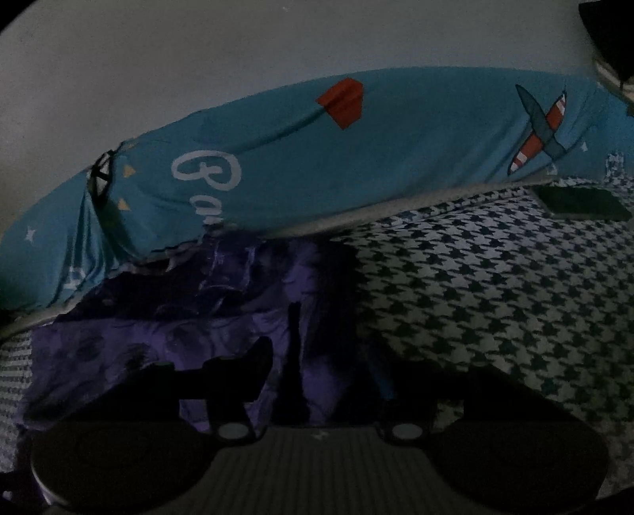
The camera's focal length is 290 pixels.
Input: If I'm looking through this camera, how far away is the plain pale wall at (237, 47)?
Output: Somewhere near 30.0 cm.
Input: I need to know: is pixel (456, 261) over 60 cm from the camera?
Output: No.
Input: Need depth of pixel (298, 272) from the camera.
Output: Depth: 22.6 cm.
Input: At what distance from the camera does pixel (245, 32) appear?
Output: Roughly 28.8 cm from the viewpoint.
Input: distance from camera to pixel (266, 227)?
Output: The depth is 34.0 cm.
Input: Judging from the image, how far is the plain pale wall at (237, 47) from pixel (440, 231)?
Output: Close to 35.2 cm.
